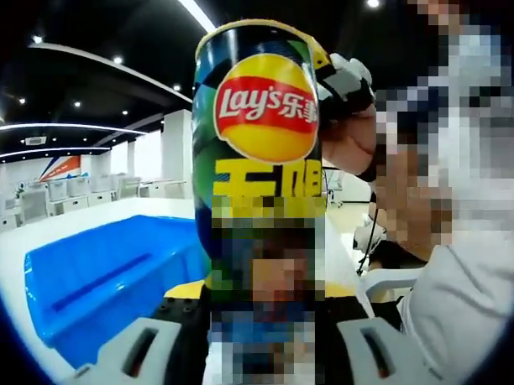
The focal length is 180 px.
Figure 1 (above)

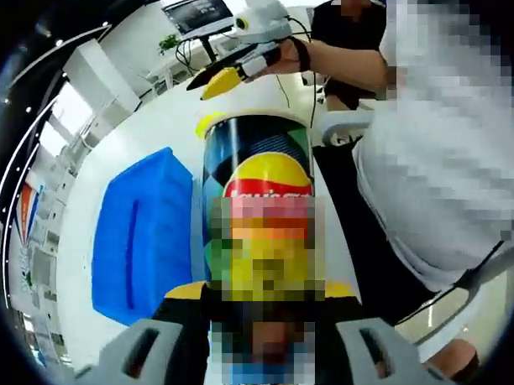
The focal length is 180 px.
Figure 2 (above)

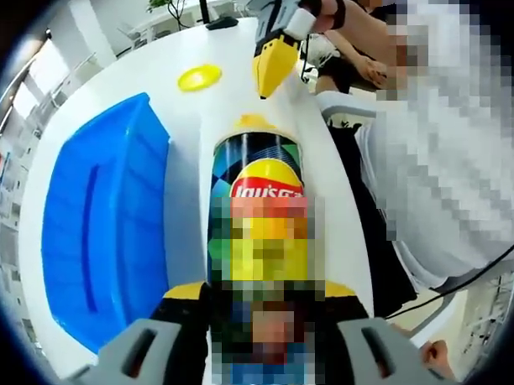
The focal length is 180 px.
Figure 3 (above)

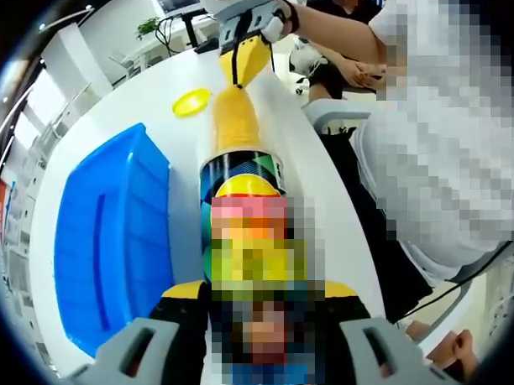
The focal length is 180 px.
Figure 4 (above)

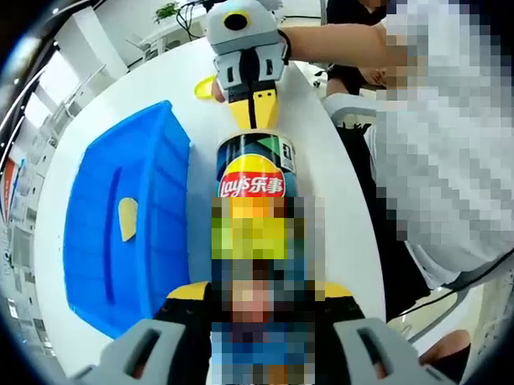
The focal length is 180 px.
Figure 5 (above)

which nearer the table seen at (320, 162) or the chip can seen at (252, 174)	The chip can.
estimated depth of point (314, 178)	18 centimetres.
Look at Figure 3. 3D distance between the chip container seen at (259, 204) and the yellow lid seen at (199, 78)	26 centimetres.
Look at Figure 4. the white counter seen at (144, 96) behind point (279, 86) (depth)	7 centimetres.
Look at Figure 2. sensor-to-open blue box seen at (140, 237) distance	25 centimetres.
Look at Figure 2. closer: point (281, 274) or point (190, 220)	Point (281, 274).
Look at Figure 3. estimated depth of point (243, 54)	26 centimetres.
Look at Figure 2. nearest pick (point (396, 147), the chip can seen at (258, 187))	The chip can seen at (258, 187).
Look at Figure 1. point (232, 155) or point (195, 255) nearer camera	Point (232, 155).
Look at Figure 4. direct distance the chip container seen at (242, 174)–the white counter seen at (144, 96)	42 centimetres.
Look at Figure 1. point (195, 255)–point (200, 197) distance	11 centimetres.
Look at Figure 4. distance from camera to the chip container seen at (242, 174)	11 centimetres.
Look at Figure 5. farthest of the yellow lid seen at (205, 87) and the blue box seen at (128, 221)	The yellow lid.
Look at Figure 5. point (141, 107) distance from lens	29 centimetres.
